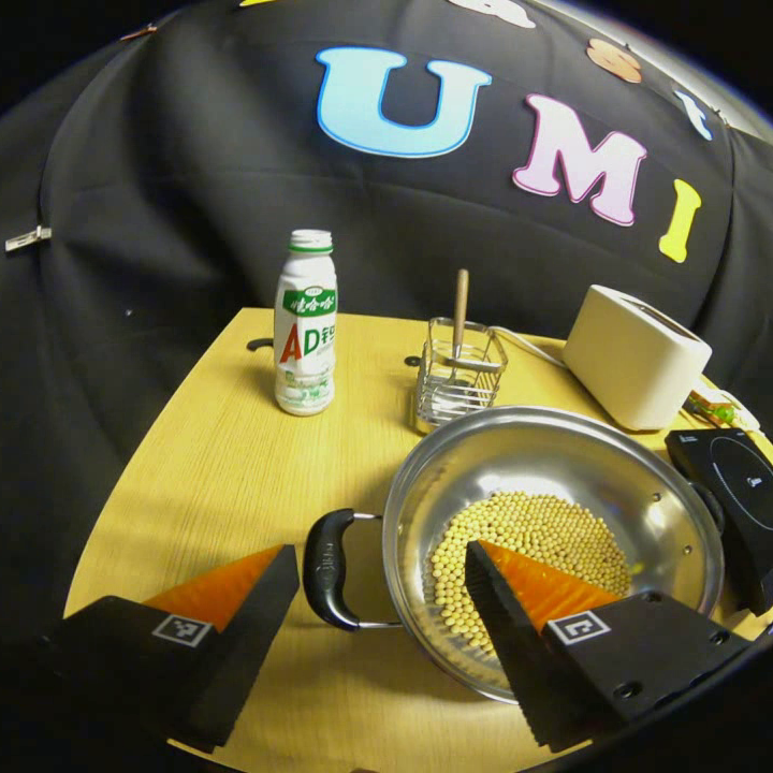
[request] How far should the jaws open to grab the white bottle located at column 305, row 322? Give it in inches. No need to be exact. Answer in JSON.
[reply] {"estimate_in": 2}
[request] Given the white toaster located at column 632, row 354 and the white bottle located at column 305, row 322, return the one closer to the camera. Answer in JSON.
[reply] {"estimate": "white bottle"}
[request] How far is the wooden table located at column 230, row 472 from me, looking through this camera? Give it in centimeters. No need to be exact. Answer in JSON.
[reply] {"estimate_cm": 26}
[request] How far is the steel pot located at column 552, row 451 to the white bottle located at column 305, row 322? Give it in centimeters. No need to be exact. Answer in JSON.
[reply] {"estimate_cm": 26}
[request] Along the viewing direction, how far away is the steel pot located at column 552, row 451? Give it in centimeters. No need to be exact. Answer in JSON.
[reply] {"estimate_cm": 29}
